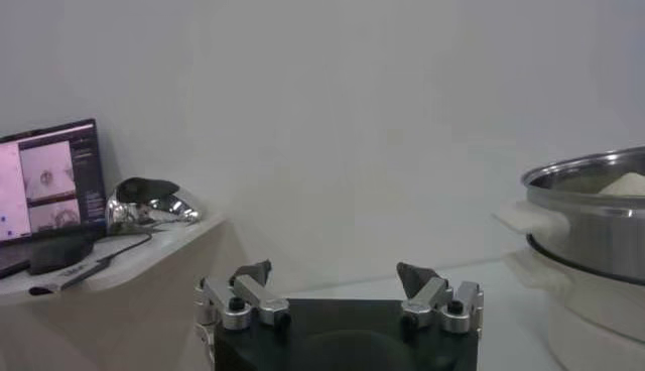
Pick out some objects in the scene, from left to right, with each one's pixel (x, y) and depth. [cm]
- black laptop: [51, 184], 75.8 cm
- black computer mouse: [54, 253], 51.1 cm
- shiny silver helmet: [136, 204], 68.6 cm
- white electric steamer pot: [586, 250], 30.5 cm

